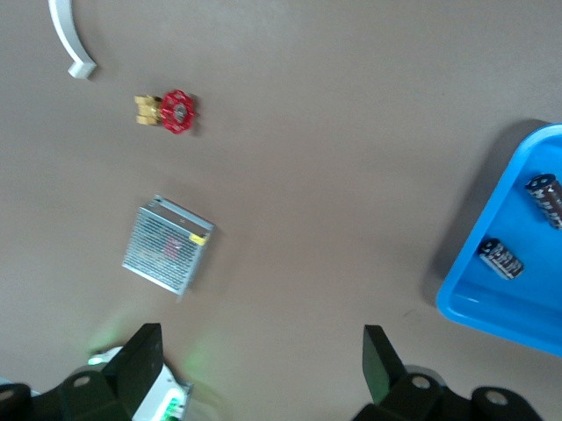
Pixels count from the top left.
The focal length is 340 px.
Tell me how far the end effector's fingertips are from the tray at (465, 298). 39 centimeters
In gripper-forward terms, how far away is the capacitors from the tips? 24 centimeters
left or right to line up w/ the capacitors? right
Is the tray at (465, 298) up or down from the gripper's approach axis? down
